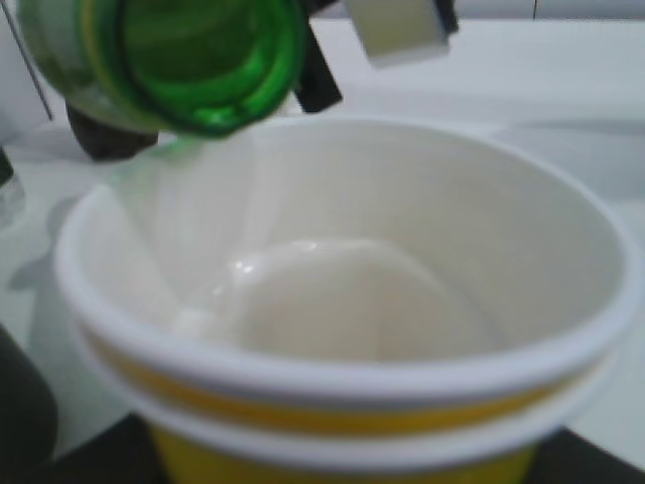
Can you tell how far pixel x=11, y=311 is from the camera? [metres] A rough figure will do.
0.24 m
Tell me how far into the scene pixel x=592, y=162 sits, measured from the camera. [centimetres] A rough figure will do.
32 cm
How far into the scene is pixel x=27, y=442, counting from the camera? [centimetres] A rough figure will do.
17 cm
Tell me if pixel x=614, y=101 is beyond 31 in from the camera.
no
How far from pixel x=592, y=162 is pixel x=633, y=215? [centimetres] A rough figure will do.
6 cm
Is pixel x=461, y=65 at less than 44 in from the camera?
yes
